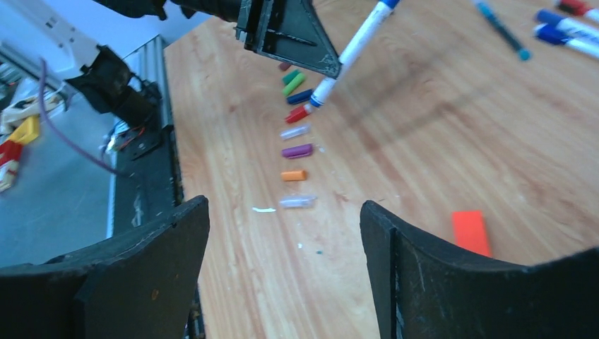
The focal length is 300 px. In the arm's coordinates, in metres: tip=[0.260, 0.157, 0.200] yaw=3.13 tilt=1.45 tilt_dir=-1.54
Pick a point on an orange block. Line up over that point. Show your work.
Orange block: at (468, 231)
Where the gripper would land: (358, 282)
Offset right in the image ≈ 0.105 m
Offset up in the image ≈ 0.033 m
Image right, in the arm's axes = (cos(yaw), sin(yaw)) = (cos(3.13), sin(3.13)) = (-1.000, 0.012)
Image up, in the arm's axes = (-sin(yaw), cos(yaw)) = (-0.012, -1.000)
Move = offset right × image right + offset up × image up = 0.105 × (-1.000, 0.012) + 0.033 × (-0.012, -1.000) = (-0.105, -0.032) m
Goal = tip + move = (0.260, 0.157) + (-0.105, -0.032) = (0.155, 0.125) m
Distance to move = √((-0.105)² + (-0.032)²) = 0.110 m
Lined up to begin with (within 0.02 m)? 0.110 ≥ 0.02, so no
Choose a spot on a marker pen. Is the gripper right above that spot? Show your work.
Marker pen: at (364, 30)
Where the gripper would land: (358, 282)
Offset right in the image ≈ 0.052 m
Offset up in the image ≈ 0.191 m
Image right, in the arm's axes = (cos(yaw), sin(yaw)) = (cos(3.13), sin(3.13)) = (-1.000, 0.012)
Image up, in the arm's axes = (-sin(yaw), cos(yaw)) = (-0.012, -1.000)
Move = offset right × image right + offset up × image up = 0.052 × (-1.000, 0.012) + 0.191 × (-0.012, -1.000) = (-0.054, -0.190) m
Goal = tip + move = (0.260, 0.157) + (-0.054, -0.190) = (0.206, -0.033) m
Distance to move = √((-0.054)² + (-0.190)²) = 0.198 m
Lined up (within 0.02 m)? 0.198 ≥ 0.02, so no
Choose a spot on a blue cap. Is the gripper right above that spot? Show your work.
Blue cap: at (547, 33)
Where the gripper would land: (358, 282)
Offset right in the image ≈ 0.242 m
Offset up in the image ≈ 0.244 m
Image right, in the arm's axes = (cos(yaw), sin(yaw)) = (cos(3.13), sin(3.13)) = (-1.000, 0.012)
Image up, in the arm's axes = (-sin(yaw), cos(yaw)) = (-0.012, -1.000)
Move = offset right × image right + offset up × image up = 0.242 × (-1.000, 0.012) + 0.244 × (-0.012, -1.000) = (-0.245, -0.241) m
Goal = tip + move = (0.260, 0.157) + (-0.245, -0.241) = (0.015, -0.084) m
Distance to move = √((-0.245)² + (-0.241)²) = 0.344 m
Lined up (within 0.02 m)? 0.344 ≥ 0.02, so no
